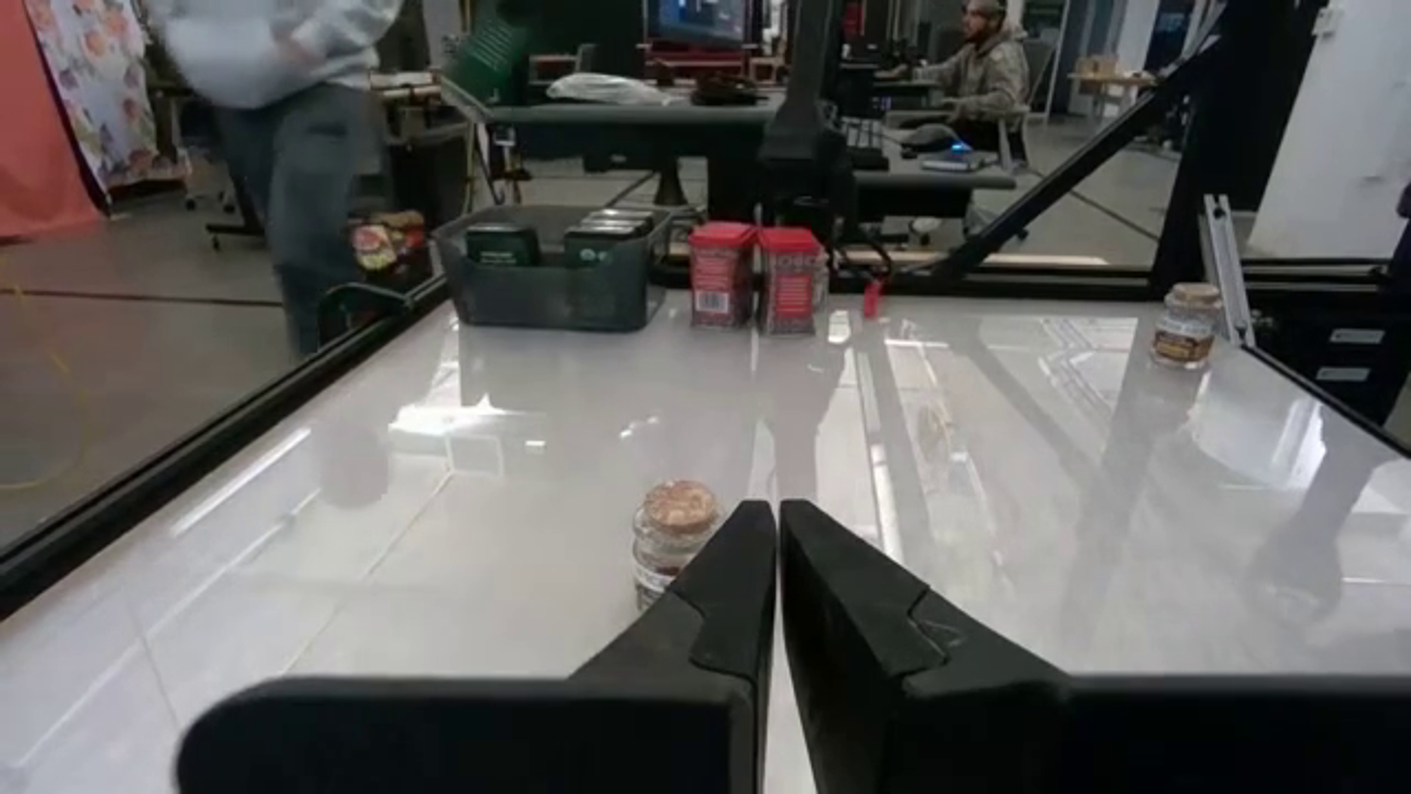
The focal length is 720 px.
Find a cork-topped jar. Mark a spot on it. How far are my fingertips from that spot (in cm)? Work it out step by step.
Where the fingertips would meet: pixel (777, 529), depth: about 11.0 cm
Cork-topped jar: pixel (677, 514), depth: about 28.1 cm
Forward = object depth - fingertip depth = 28.1 - 11.0 = 17.1 cm
Right of the fingertips: about -2.3 cm
Down from the fingertips: about 2.4 cm
Total distance = sqrt(forward^2 + right^2 + down^2) = sqrt(17.1^2 + (-2.3)^2 + 2.4^2) = 17.4 cm
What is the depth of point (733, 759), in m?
0.04
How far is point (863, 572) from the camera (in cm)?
7.9
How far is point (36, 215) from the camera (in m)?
3.57
